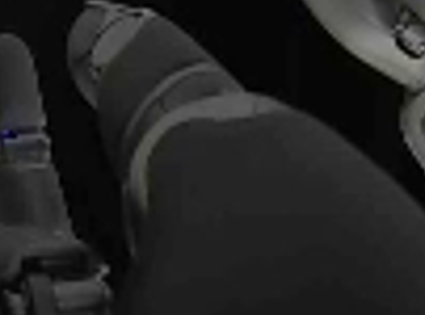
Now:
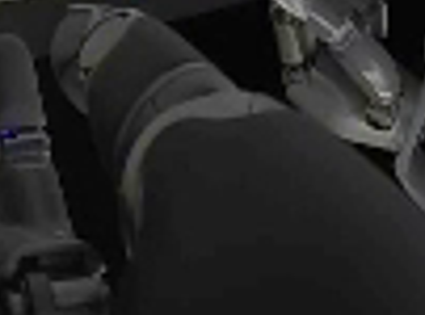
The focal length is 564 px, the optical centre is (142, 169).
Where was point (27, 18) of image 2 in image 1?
out of view
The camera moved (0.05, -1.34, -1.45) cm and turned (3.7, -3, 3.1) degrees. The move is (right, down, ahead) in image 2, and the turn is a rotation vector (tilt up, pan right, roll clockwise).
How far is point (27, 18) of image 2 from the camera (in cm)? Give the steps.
Same point in image 1: out of view, so can't triangulate
Depth by eye: about 41.5 cm
